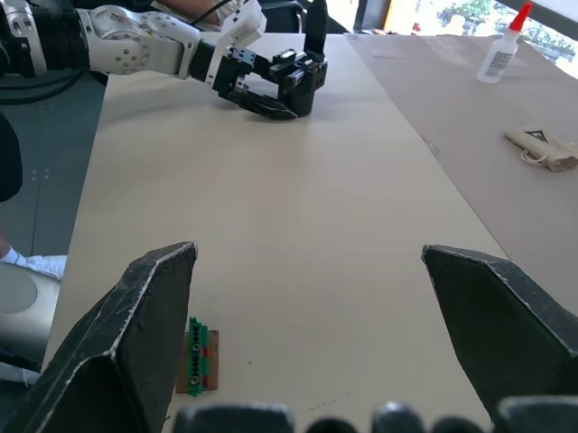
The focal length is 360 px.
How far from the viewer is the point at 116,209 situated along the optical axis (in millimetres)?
319

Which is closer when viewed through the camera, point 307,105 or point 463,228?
point 463,228

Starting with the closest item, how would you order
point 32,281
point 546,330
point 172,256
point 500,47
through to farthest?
point 546,330 → point 172,256 → point 32,281 → point 500,47

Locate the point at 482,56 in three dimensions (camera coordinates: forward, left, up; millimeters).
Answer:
(664, -361, 299)

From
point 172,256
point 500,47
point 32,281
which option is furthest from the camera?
point 500,47

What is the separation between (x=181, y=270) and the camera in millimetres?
93

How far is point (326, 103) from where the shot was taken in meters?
0.490

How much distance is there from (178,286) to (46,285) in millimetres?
407

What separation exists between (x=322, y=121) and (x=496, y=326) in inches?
16.25

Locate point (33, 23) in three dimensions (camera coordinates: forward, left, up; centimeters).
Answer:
(31.5, 23.5, 17.3)

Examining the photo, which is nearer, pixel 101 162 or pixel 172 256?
pixel 172 256

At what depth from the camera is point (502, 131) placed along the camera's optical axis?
49.0cm

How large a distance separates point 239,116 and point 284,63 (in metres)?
0.085

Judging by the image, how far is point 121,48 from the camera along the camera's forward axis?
359mm

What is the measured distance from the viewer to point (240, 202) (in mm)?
342

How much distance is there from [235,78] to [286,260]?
237 millimetres

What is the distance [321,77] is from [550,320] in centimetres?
42.0

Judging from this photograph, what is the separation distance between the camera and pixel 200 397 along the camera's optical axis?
222 mm

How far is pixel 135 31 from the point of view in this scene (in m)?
0.360

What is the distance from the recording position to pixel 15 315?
1.217ft

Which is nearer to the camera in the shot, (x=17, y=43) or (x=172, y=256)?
(x=172, y=256)

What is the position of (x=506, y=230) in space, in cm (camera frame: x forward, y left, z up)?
(35.9, -21.9, -1.7)

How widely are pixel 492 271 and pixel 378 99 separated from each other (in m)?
0.484
